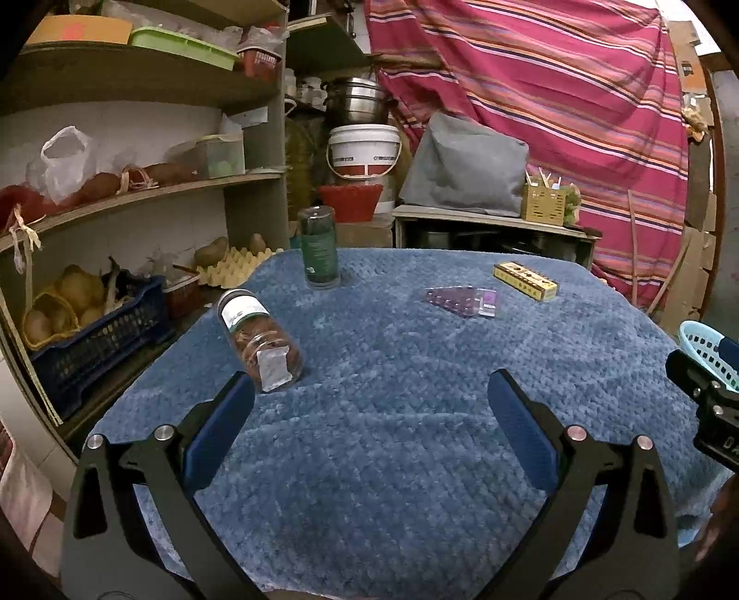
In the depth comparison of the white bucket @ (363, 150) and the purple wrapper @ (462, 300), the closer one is the purple wrapper.
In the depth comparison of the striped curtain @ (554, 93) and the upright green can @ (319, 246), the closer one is the upright green can.
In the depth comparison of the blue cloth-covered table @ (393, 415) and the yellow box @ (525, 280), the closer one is the blue cloth-covered table.
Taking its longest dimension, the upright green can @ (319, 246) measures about 0.13 m.
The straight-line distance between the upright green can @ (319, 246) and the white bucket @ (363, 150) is 0.78 m.
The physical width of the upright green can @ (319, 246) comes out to 0.06 m.
